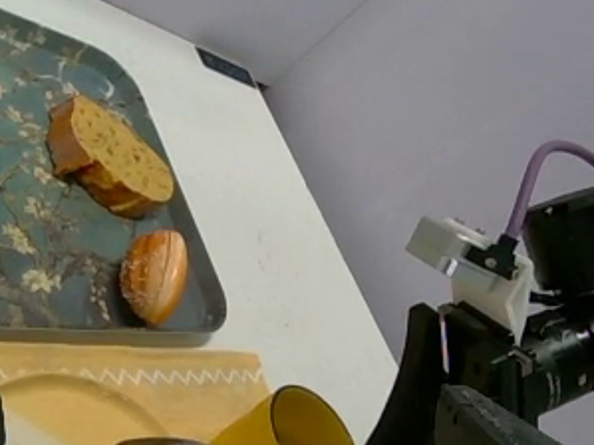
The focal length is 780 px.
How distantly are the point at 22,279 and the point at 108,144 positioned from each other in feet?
0.542

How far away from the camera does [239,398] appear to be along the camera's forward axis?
2.051ft

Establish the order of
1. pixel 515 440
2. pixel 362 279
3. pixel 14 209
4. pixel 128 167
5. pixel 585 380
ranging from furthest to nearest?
pixel 362 279
pixel 128 167
pixel 14 209
pixel 585 380
pixel 515 440

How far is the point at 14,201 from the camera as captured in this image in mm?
552

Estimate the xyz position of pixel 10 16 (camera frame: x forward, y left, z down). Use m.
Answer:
(0.661, 0.241, -0.172)

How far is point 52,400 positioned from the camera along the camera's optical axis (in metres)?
0.472

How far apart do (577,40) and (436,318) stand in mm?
546

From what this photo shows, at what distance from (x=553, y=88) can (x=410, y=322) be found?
516 millimetres

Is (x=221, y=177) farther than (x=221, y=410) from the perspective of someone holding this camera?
Yes

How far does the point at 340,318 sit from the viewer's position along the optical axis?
855 mm

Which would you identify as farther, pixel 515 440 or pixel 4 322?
pixel 4 322

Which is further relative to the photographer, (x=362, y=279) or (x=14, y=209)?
(x=362, y=279)

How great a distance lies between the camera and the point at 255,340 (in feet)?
2.301

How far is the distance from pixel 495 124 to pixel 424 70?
11.9cm

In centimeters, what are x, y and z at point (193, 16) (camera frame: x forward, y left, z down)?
(93.9, 12.2, -23.8)

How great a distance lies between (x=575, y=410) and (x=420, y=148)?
0.357m

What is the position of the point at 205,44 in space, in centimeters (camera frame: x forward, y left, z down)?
(98.8, 11.4, -21.7)

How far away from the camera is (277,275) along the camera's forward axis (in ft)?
2.631

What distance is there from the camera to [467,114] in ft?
3.137

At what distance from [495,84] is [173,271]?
0.525 meters

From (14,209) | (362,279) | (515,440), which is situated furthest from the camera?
(362,279)

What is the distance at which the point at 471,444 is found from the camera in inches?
4.89

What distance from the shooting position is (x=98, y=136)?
0.638 m
